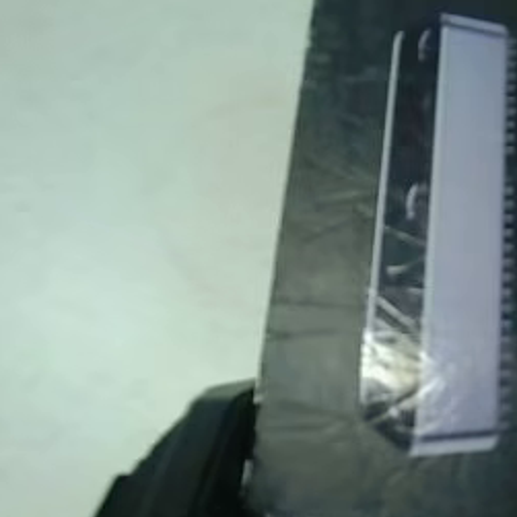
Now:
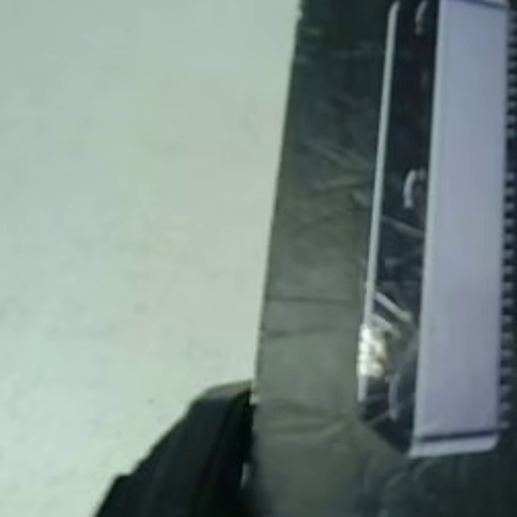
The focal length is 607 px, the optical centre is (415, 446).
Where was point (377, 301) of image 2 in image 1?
moved
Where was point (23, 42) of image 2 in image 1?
out of view
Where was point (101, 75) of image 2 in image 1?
out of view
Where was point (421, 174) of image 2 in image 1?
moved
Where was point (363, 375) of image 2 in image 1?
moved
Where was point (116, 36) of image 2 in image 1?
out of view
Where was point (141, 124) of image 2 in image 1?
out of view
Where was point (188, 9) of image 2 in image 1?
out of view
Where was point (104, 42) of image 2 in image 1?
out of view
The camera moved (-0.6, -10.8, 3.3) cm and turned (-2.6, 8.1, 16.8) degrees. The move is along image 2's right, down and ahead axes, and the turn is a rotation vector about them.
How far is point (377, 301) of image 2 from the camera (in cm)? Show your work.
Same point in image 1: it moved, so can't triangulate
Depth by eye ≈ 9.9 cm
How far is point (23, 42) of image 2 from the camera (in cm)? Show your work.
Same point in image 1: out of view, so can't triangulate
Depth by eye ≈ 14.0 cm
